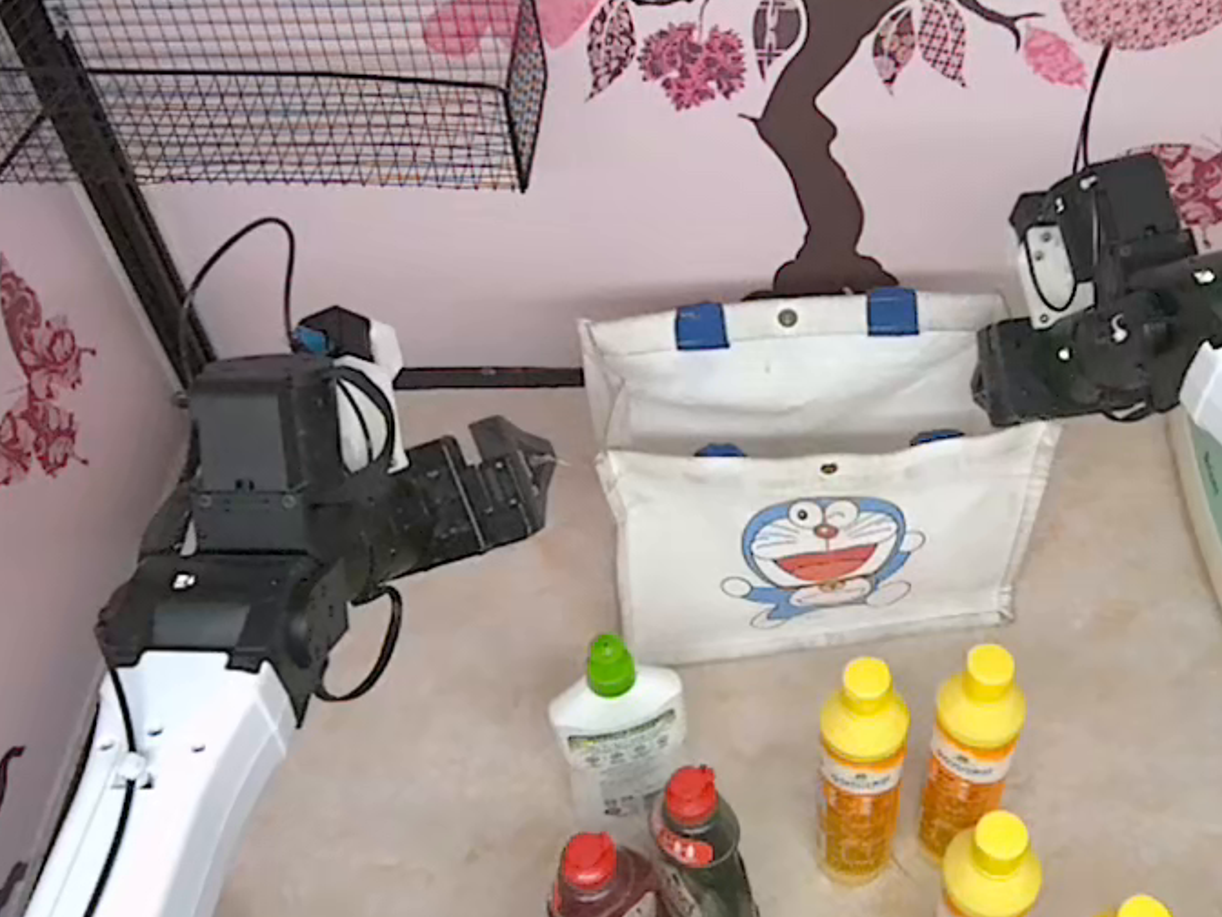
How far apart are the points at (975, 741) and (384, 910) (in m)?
0.434
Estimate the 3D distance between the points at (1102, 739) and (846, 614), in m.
0.217
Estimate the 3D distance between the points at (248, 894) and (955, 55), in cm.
81.9
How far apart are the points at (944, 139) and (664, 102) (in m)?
0.235
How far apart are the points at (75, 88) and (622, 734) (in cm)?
65.0
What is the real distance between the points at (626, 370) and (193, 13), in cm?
40.2
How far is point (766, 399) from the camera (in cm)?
100.7
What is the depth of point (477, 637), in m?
1.060
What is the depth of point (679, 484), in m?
0.877
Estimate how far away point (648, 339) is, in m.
0.959
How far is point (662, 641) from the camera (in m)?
1.043
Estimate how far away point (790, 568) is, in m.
0.960
